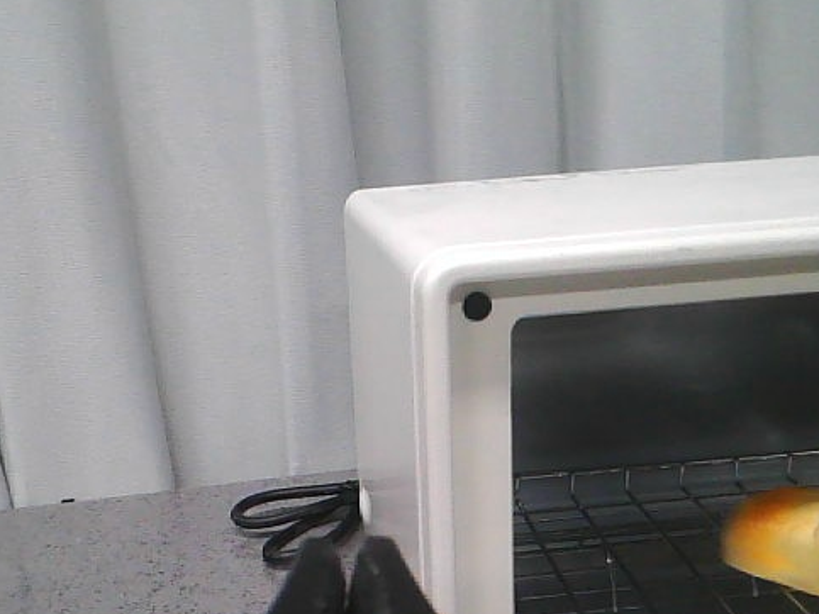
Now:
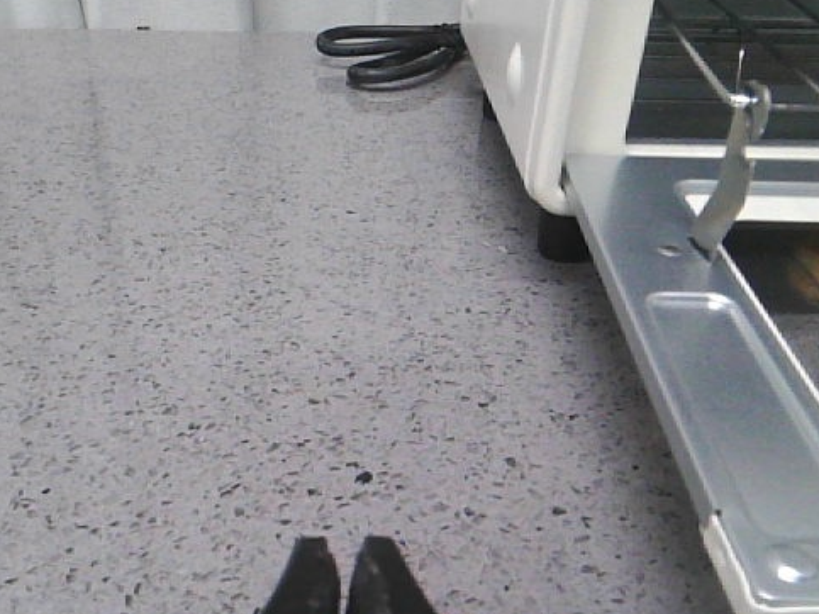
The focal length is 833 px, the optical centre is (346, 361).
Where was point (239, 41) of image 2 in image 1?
[160, 503]
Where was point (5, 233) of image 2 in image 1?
out of view
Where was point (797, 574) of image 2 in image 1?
out of view
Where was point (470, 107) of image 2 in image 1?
hidden
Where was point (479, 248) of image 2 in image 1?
out of view
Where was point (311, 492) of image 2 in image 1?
out of view
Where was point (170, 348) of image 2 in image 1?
out of view
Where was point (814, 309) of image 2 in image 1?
out of view
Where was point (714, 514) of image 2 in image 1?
out of view
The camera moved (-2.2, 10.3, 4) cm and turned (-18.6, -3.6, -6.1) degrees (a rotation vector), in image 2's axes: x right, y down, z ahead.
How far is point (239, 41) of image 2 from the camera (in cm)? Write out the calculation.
Match in image 1: (160, 503)
Lens distortion: small
Corrected for the turn = (160, 503) rotated by (18.6, 3.6, 6.1) degrees = (215, 213)
Parallax in y = 213 − 41 = 172 px
Pixels from centre = 213 − 361 = -148 px
Depth = (focal length × move down − pixels from centre × move ahead) / parallax = (833 × 10.3 − (-148) × 4) / 172 = (8579.9 − (-592)) / 172 = 9171.9 / 172 = 53.3 cm
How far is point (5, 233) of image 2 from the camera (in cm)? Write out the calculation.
Match in image 1: out of view, so can't triangulate
Estimated depth ≈ 30.3 cm
